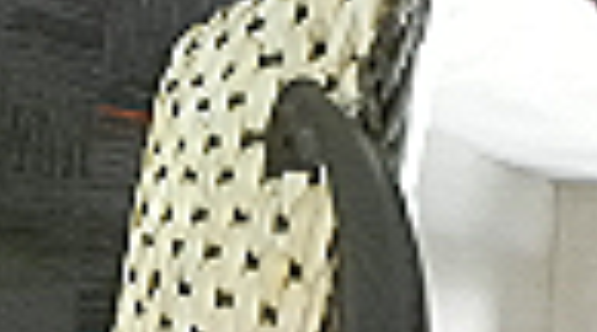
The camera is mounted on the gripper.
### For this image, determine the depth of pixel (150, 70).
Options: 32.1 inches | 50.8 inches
32.1 inches

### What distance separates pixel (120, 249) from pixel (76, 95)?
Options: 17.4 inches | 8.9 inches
8.9 inches

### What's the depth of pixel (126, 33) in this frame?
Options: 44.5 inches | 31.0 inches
31.0 inches

